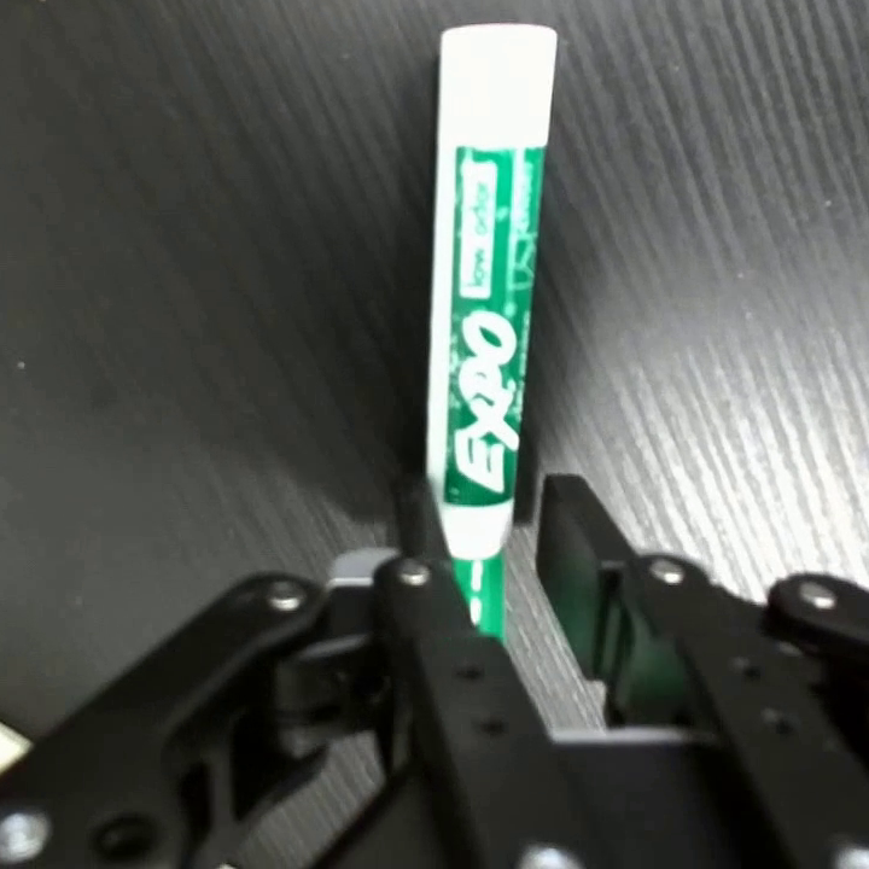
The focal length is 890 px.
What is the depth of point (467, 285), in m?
0.147
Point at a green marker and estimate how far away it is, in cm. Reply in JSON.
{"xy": [490, 301], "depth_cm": 14.8}
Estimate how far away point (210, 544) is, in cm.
18.1
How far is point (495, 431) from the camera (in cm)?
15.5
